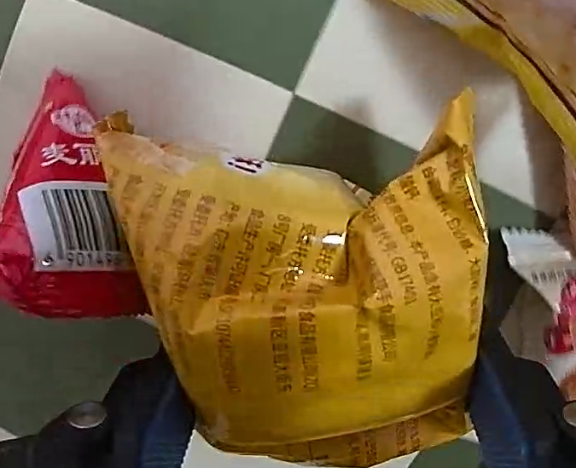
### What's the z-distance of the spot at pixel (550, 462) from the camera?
Looks like 7.0 cm.

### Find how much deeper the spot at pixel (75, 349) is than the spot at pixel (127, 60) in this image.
Just about 3.2 cm.

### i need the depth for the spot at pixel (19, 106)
It's roughly 14.0 cm from the lens.

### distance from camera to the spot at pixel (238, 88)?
About 13.6 cm from the camera.

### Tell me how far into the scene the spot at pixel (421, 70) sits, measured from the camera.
About 13.2 cm.

